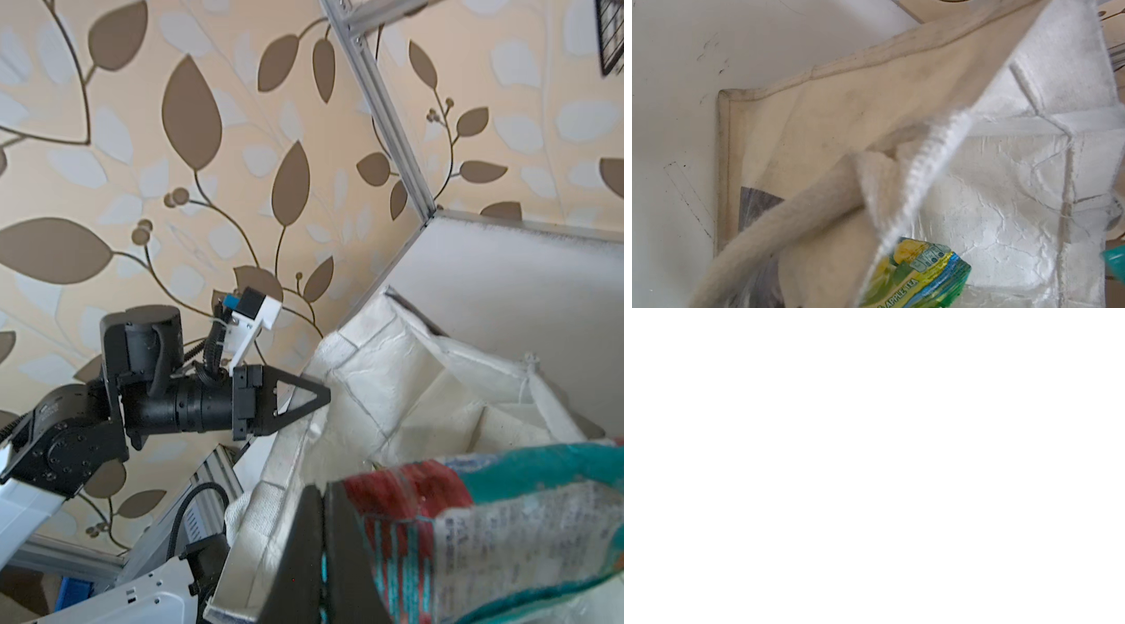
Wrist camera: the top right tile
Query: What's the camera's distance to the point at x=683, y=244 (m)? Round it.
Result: 0.24 metres
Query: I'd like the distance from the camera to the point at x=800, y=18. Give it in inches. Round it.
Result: 16 inches
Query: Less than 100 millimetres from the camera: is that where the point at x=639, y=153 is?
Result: no
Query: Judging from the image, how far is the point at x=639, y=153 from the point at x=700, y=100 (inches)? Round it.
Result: 3 inches
